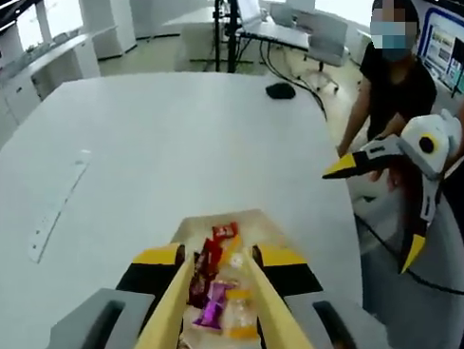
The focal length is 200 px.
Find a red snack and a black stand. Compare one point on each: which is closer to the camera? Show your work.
Red snack: at (222, 232), depth ≈ 27.5 cm
Black stand: at (232, 47), depth ≈ 79.7 cm
Comparison: 27.5 < 79.7
Answer: red snack
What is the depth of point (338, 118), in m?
1.765
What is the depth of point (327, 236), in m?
0.280
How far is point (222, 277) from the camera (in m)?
0.232
